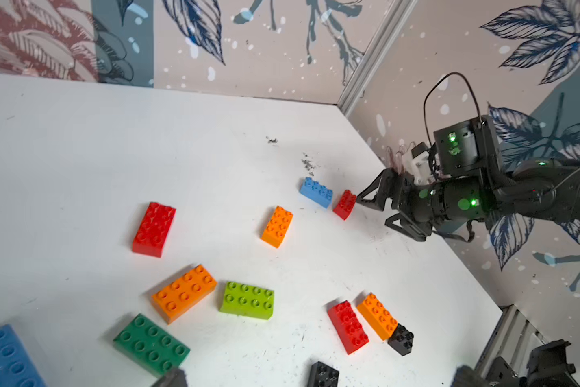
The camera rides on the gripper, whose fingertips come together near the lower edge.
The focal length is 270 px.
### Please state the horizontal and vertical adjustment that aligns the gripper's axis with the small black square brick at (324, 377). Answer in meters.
0.007 meters right / 0.221 meters down

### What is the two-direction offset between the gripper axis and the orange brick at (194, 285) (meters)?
0.144 meters left / 0.117 meters down

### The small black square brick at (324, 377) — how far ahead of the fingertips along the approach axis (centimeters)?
15.7 centimeters

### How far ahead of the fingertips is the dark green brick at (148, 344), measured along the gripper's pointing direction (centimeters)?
12.7 centimeters

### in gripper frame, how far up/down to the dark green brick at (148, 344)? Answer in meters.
0.133 meters down

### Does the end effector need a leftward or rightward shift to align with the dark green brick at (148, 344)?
left

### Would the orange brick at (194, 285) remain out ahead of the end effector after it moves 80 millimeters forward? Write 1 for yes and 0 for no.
1

